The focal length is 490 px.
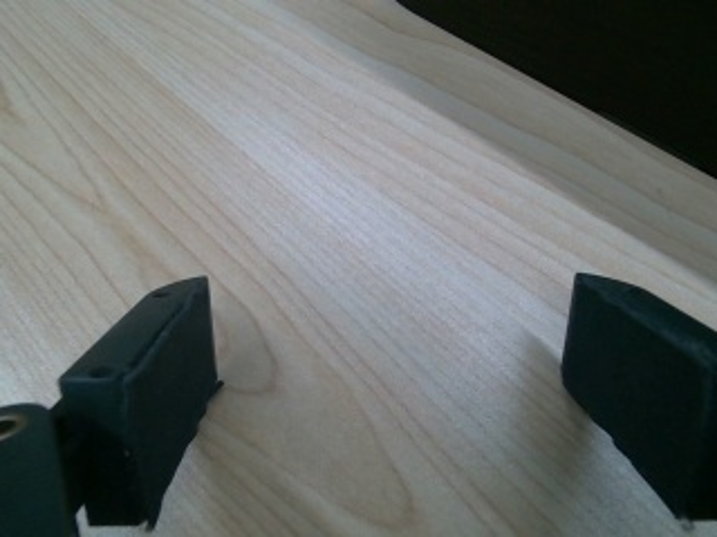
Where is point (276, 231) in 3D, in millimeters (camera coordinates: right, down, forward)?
(-21, -9, 122)

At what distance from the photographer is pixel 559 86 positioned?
14.6 centimetres

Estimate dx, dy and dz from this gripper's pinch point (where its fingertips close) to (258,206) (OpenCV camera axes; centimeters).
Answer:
(-3.2, -2.2, 1.3)

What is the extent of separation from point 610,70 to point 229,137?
10.6cm

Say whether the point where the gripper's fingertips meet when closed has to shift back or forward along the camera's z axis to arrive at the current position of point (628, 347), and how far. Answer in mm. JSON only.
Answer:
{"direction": "back", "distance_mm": 39}

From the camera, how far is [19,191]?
0.417ft

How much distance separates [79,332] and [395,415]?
7.3 cm

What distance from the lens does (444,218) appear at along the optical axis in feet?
0.41

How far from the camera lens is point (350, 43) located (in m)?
0.16

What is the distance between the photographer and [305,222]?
123 millimetres

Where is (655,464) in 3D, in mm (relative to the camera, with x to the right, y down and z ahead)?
(42, 27, 69)

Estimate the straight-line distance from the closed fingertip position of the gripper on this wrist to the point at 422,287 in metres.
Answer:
0.009

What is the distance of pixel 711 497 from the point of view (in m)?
0.06

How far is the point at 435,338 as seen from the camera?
4.28 inches

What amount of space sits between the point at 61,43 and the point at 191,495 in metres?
0.15

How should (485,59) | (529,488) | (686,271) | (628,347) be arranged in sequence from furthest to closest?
(485,59)
(686,271)
(529,488)
(628,347)

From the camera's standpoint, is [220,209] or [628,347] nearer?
[628,347]

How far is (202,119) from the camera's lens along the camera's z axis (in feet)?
0.46

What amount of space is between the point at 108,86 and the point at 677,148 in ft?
0.55

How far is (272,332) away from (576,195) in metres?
0.09

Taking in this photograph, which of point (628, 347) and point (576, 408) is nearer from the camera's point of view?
point (628, 347)

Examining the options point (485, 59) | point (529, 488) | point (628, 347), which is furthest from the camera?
point (485, 59)

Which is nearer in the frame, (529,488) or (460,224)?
(529,488)

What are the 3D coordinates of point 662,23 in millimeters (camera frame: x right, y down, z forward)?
(72, -58, 116)

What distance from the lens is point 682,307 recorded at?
114mm

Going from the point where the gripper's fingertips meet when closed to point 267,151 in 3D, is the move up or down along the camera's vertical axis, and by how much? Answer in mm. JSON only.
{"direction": "up", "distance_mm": 39}

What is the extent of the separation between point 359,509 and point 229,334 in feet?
0.15
